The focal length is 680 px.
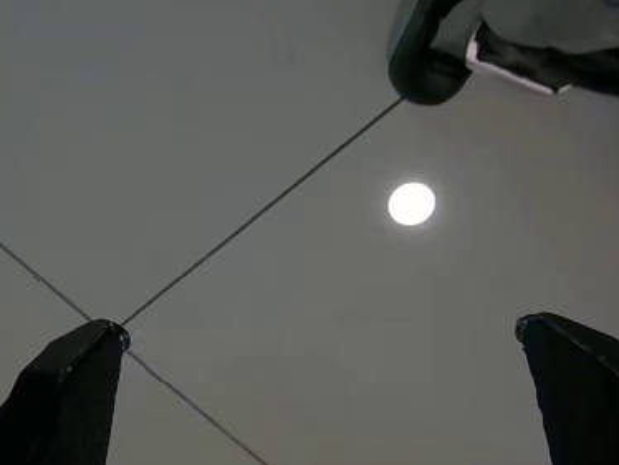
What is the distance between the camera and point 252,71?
572 mm

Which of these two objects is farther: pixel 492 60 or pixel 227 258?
pixel 227 258

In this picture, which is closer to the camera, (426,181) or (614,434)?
(614,434)

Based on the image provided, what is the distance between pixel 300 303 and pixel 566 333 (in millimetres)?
584

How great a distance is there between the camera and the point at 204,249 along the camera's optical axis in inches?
25.73

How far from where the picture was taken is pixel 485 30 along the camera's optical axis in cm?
46.3

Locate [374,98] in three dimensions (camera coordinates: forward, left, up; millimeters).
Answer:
(583, -55, 114)

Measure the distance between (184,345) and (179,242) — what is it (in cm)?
12.7

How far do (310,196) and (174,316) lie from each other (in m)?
0.197

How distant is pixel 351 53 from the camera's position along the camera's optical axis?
56.6 cm

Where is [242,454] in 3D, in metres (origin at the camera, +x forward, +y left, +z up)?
(0.788, 0.080, -0.263)

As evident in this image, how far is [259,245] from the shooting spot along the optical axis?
0.651 m

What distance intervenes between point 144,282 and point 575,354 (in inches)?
23.98

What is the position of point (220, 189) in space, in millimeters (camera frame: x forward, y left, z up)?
(622, 83, 40)

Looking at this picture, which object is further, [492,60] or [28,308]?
[28,308]

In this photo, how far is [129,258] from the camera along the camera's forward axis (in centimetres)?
65.8

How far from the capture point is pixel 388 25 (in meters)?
0.554

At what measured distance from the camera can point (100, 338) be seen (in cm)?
10.0

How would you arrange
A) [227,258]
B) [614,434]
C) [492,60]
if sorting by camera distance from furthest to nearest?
[227,258]
[492,60]
[614,434]

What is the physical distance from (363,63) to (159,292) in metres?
0.301

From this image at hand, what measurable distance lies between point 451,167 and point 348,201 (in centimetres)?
9.5

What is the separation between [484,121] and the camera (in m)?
0.587

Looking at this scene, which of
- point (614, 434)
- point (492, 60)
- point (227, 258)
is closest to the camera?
point (614, 434)
